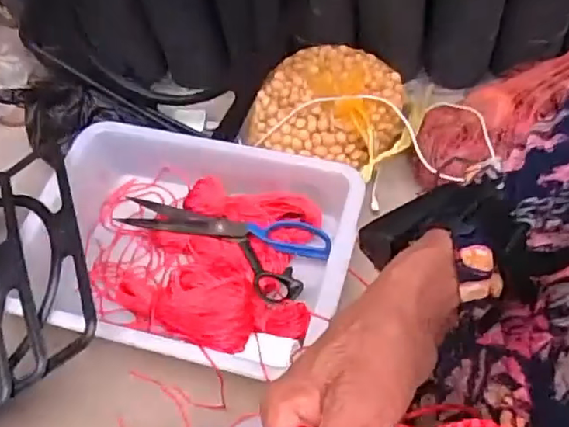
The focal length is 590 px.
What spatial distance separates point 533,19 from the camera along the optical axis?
0.859 meters

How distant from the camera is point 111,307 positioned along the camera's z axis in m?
0.815

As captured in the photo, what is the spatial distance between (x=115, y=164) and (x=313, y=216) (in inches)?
11.87

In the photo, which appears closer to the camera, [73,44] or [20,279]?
[20,279]

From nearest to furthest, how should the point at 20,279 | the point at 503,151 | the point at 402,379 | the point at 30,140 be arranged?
1. the point at 402,379
2. the point at 20,279
3. the point at 503,151
4. the point at 30,140

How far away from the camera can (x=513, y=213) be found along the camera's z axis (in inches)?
12.03

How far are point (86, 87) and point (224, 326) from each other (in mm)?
456

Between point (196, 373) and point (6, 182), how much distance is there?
395 millimetres

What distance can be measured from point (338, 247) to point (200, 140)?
254 mm

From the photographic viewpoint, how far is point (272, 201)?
2.714 feet

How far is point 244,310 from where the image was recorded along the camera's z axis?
2.354 feet

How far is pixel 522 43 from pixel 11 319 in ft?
2.667

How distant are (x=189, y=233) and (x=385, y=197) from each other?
0.959 ft

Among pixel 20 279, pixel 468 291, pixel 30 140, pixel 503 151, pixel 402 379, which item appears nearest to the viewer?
pixel 402 379

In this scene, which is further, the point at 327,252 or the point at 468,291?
the point at 327,252

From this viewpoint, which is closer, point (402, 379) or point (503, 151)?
point (402, 379)

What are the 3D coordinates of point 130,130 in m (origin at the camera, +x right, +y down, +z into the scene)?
(-0.220, -0.119, 0.848)

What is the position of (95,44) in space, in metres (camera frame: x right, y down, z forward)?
(-0.302, -0.269, 0.946)

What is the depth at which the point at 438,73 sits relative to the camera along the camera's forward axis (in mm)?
961

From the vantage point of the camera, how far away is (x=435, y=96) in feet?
3.104

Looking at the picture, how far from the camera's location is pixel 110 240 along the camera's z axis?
0.867 meters

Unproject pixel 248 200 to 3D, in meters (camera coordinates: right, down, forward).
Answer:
(-0.052, -0.018, 0.844)

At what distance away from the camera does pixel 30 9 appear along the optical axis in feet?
2.940
